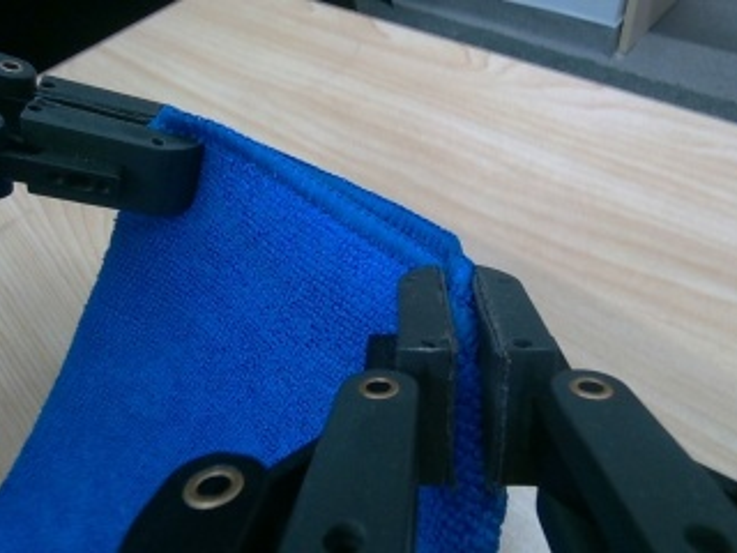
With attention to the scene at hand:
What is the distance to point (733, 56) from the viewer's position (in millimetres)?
1179

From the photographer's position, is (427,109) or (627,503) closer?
(627,503)

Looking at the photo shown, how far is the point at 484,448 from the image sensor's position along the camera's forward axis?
79 millimetres

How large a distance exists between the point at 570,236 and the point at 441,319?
16.7cm

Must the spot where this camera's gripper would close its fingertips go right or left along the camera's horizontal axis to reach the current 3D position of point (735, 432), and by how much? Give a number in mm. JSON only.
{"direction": "right", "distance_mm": 107}

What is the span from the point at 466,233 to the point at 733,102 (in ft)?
4.023

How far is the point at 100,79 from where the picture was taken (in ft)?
1.281

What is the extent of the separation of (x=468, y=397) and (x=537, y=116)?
0.782 ft

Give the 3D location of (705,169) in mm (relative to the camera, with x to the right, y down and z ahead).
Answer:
(166, -53, 232)

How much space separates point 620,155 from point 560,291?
9.3 centimetres

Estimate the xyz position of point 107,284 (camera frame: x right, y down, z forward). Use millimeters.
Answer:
(-80, 2, 161)

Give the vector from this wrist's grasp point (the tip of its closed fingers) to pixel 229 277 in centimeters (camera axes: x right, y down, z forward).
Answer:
(-5.7, -0.6, 3.3)

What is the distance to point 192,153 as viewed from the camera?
13.7 cm

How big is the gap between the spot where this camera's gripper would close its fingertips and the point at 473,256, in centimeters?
12.0

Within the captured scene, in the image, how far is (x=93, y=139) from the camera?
0.126 m

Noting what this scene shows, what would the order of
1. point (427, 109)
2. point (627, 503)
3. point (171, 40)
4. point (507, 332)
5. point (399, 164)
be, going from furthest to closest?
point (171, 40)
point (427, 109)
point (399, 164)
point (507, 332)
point (627, 503)

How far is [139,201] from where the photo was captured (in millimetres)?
138

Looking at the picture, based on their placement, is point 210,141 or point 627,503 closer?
point 627,503

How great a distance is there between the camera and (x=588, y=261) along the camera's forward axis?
21.3cm

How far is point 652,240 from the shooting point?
213 millimetres

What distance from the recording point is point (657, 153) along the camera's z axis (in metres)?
0.244

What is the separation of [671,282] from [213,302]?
17.9 cm

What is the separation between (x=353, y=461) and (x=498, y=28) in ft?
5.237

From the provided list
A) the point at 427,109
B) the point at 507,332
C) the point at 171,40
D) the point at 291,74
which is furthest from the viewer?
the point at 171,40

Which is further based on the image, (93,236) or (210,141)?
(93,236)

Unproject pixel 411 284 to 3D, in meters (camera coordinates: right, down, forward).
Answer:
(0.008, 0.001, 0.091)

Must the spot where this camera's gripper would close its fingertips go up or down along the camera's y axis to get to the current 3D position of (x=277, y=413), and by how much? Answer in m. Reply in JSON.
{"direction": "down", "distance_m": 0.026}
